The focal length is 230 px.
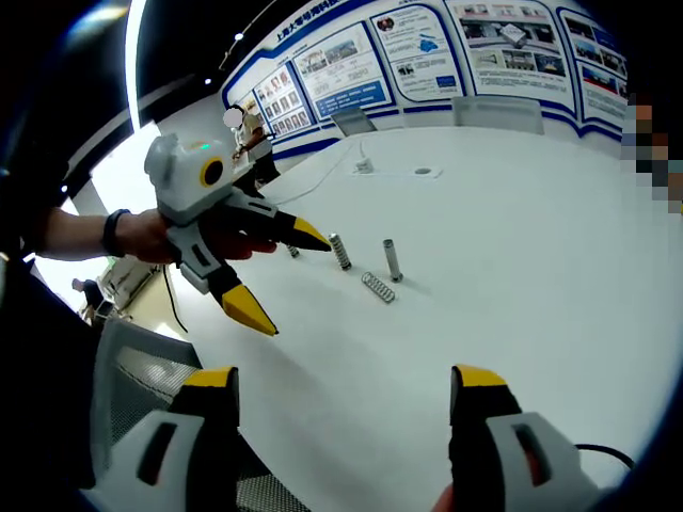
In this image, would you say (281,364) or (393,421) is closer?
(393,421)

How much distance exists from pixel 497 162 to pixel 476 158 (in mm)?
63

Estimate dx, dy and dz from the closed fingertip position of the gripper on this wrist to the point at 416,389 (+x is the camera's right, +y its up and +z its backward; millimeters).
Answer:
(58, -48, -43)

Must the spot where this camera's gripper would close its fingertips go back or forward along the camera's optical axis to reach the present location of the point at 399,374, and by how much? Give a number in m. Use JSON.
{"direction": "forward", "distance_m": 0.059}

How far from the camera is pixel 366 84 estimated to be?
5.912 ft

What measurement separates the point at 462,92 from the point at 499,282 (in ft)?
6.768

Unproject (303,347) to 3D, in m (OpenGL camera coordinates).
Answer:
(-0.048, -0.094, -0.242)

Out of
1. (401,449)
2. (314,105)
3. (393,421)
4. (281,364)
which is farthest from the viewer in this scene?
(314,105)

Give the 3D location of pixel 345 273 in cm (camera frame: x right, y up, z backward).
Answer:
(-0.1, -1.2, -31.1)

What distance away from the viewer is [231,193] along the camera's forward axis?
20.3 cm

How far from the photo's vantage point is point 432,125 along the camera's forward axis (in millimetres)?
1774

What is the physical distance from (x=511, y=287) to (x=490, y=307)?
0.133 feet

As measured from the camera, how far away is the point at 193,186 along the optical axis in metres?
0.142

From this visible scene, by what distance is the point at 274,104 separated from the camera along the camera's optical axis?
268.3cm

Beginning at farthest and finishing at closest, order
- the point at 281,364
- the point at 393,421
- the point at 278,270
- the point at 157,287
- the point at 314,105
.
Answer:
the point at 157,287, the point at 314,105, the point at 278,270, the point at 281,364, the point at 393,421

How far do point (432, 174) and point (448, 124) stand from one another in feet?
5.961

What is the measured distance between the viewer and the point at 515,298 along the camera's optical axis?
0.191 meters

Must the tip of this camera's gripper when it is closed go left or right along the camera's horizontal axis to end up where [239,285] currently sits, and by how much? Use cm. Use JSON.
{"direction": "left", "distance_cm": 8.6}

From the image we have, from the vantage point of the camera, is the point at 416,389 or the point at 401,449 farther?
the point at 416,389

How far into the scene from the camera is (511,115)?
583mm

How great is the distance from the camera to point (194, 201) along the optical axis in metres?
0.152

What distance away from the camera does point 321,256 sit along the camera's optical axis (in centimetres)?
36.0

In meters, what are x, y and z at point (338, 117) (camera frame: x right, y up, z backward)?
(-0.062, 1.337, -1.731)

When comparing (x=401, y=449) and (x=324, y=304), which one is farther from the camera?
(x=324, y=304)

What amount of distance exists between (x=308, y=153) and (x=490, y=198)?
3.274 metres

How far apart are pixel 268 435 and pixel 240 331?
0.164m

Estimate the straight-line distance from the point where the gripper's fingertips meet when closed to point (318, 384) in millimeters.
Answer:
101
